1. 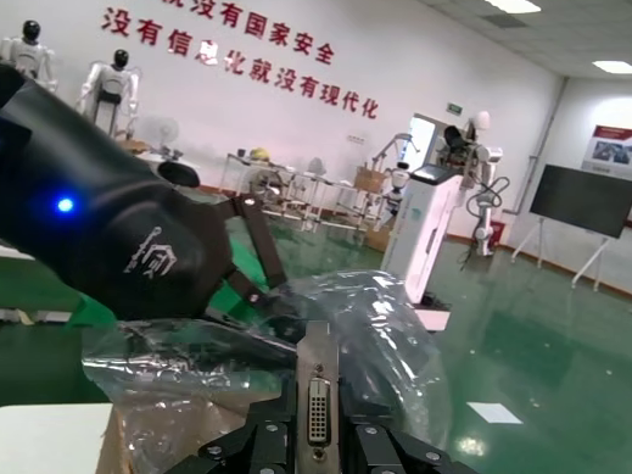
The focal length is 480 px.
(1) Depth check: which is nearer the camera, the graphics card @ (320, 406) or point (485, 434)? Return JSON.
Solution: {"result": "graphics card @ (320, 406)"}
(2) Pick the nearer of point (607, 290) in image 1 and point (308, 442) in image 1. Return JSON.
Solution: {"result": "point (308, 442) in image 1"}
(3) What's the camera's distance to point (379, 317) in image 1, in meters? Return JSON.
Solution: {"result_m": 0.20}
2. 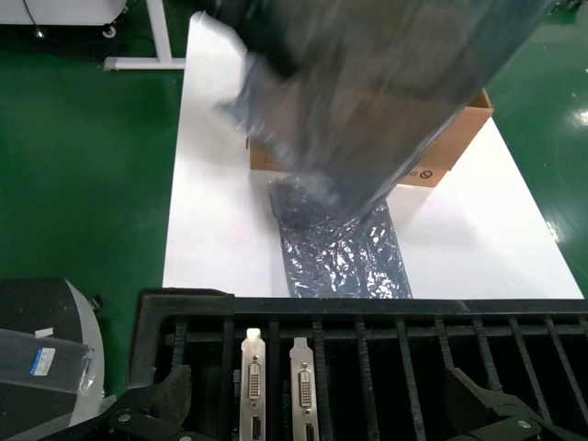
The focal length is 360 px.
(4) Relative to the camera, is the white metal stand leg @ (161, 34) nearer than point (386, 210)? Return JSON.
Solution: {"result": false}
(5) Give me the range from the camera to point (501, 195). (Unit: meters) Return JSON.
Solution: {"result_m": 0.61}
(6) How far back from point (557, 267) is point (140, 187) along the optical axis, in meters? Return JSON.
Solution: {"result_m": 0.75}
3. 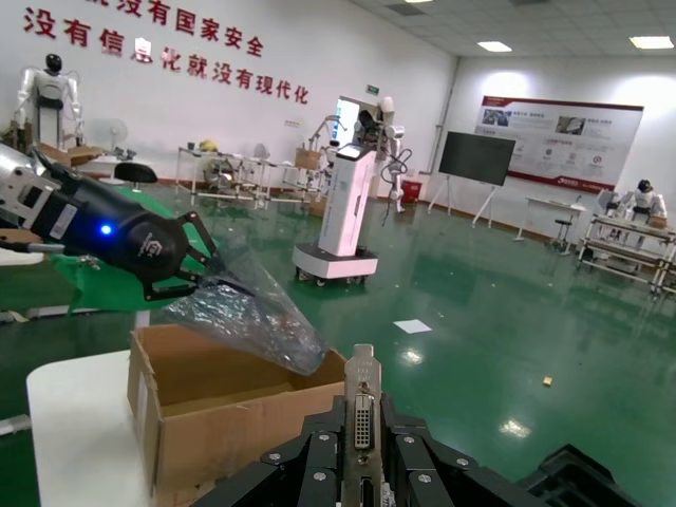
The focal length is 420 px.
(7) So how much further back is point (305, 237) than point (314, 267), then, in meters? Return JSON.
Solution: {"result_m": 1.34}
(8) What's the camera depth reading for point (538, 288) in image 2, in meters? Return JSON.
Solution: {"result_m": 0.53}
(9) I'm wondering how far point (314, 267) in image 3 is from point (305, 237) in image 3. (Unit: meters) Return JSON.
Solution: {"result_m": 1.39}
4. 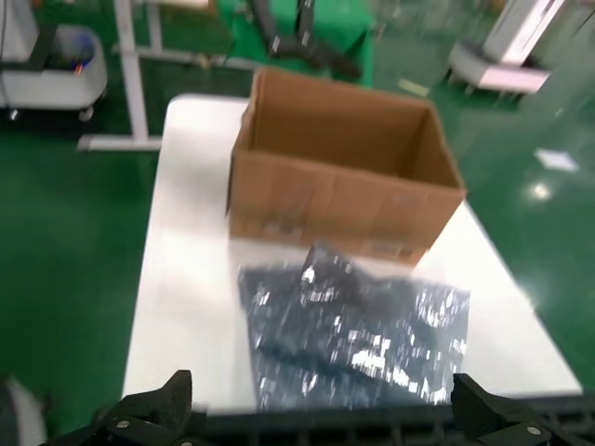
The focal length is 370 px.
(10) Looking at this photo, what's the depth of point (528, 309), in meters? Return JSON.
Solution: {"result_m": 0.58}
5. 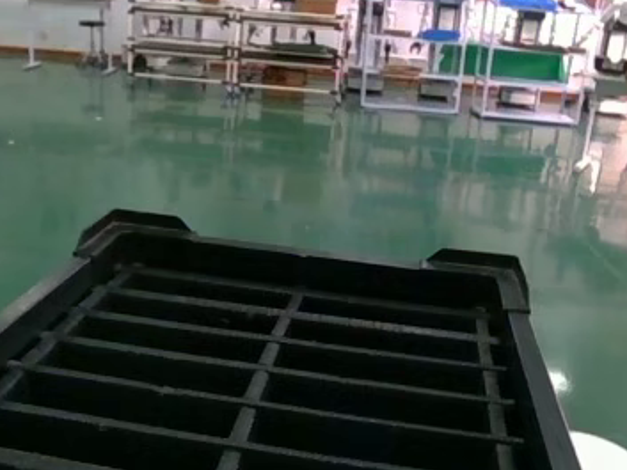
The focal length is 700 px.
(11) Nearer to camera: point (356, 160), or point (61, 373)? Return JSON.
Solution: {"result": "point (61, 373)"}
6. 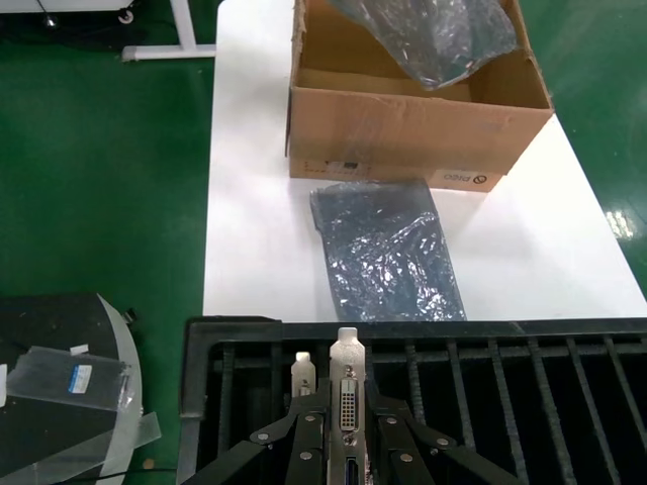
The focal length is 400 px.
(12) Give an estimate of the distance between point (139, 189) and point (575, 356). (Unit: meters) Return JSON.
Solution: {"result_m": 1.32}
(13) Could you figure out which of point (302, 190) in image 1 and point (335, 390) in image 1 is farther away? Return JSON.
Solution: {"result": "point (302, 190) in image 1"}
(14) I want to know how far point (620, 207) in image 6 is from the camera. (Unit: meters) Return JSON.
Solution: {"result_m": 1.57}
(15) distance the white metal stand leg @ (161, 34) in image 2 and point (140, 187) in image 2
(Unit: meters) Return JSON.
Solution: {"result_m": 0.71}
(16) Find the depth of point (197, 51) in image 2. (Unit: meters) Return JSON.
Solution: {"result_m": 0.70}
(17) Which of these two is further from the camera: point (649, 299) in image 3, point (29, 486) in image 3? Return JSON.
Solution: {"result": "point (649, 299) in image 3"}
